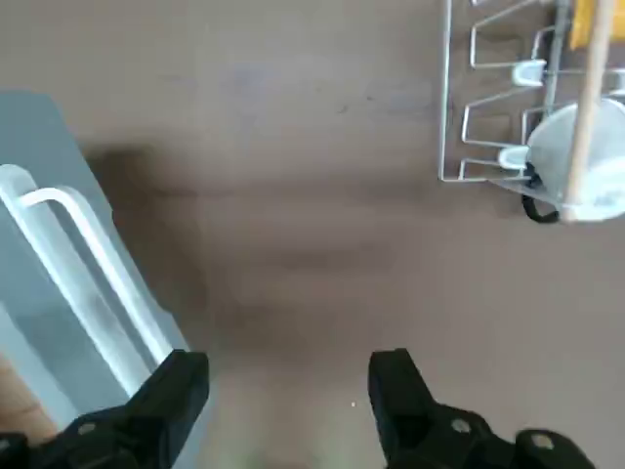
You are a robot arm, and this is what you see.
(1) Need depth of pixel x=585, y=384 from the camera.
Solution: 58.8 cm
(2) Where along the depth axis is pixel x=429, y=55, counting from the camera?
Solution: 44.4 cm
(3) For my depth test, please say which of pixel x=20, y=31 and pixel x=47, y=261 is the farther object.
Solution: Pixel x=20, y=31
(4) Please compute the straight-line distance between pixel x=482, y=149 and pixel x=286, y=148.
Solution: 24.9 cm
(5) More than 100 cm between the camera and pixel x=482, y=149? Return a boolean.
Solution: False
